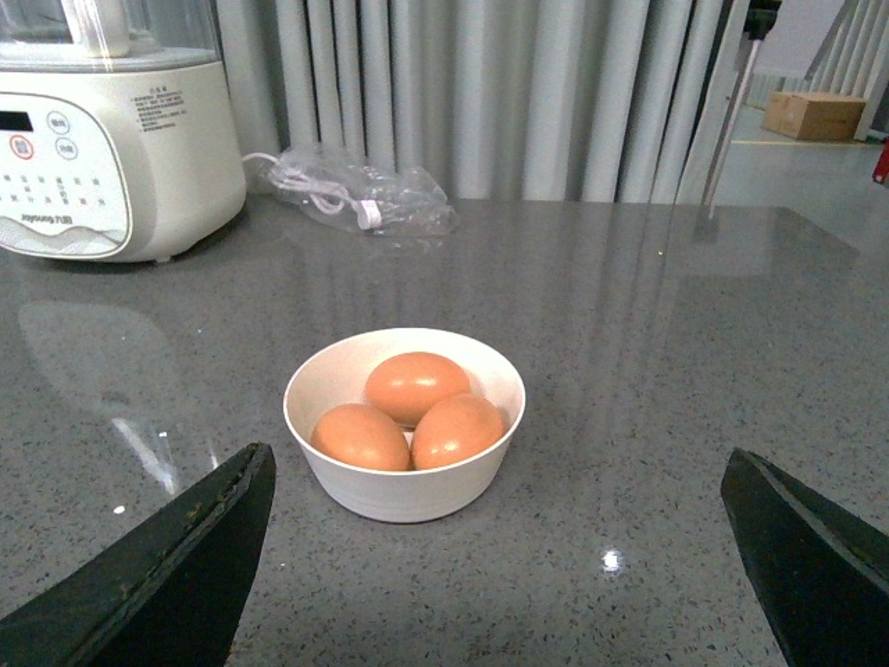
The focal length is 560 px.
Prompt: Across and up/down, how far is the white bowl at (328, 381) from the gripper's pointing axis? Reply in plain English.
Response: The alignment correction needed for the white bowl at (328, 381) in the gripper's own frame is 2.8 inches left and 4.0 inches down.

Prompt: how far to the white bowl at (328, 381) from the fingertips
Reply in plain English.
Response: Distance from the claw tips to the white bowl is estimated at 8.4 inches.

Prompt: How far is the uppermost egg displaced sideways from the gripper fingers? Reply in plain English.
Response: The side offset from the fingertips to the uppermost egg works out to 1.0 inches left.

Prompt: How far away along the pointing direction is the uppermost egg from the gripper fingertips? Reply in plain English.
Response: The axial distance from the jaws to the uppermost egg is 6.7 inches.

